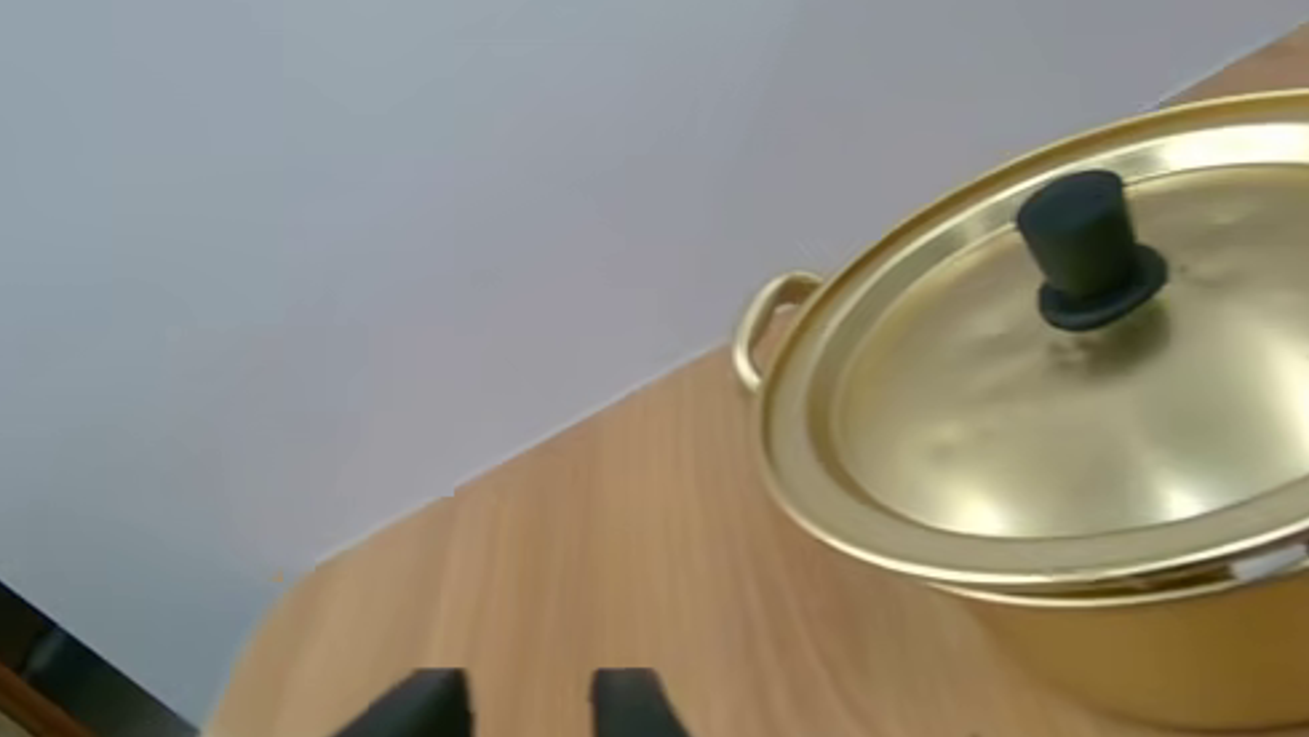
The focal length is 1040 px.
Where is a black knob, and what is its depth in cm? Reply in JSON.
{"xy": [1101, 273], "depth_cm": 22.2}
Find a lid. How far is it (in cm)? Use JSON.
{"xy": [1222, 359], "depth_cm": 20.5}
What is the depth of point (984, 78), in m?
0.43
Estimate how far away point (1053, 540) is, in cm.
19.5
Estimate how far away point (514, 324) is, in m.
0.49
